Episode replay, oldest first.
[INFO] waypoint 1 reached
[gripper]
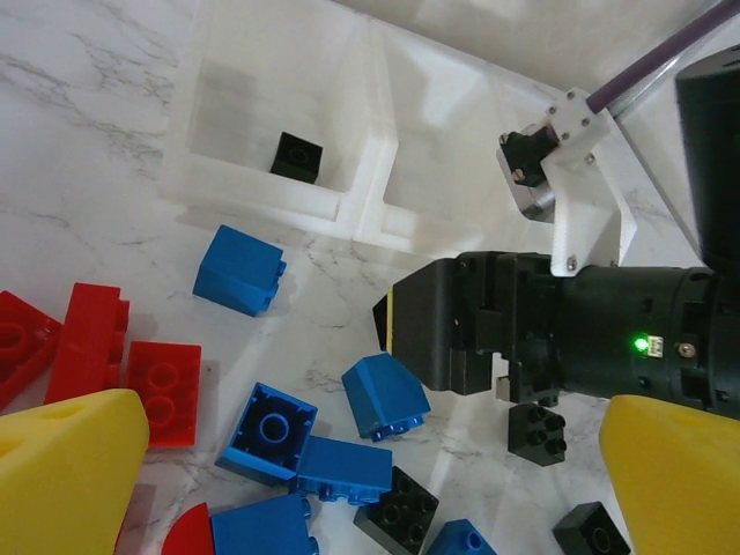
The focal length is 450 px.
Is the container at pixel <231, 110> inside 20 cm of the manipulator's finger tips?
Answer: no
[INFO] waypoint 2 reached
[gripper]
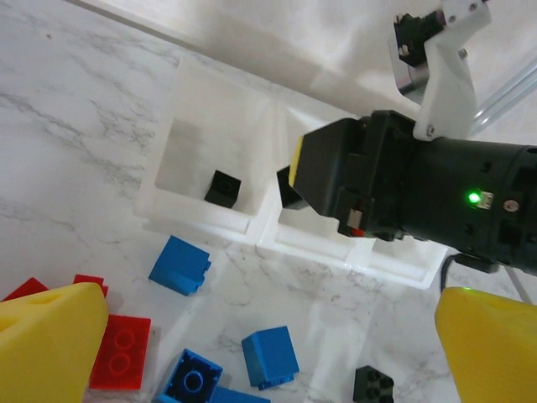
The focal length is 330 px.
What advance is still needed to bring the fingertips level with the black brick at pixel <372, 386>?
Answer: ~11.3 cm
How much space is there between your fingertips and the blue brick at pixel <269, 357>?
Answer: ~19.6 cm
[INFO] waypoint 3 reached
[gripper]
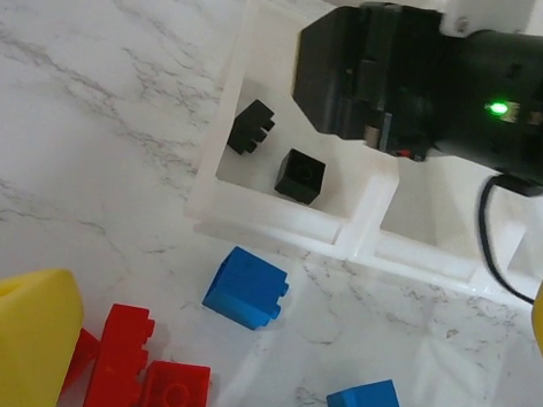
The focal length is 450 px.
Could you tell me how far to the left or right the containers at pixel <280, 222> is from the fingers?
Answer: left: 1.9 cm
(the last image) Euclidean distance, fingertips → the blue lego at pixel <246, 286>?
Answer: ~18.8 cm
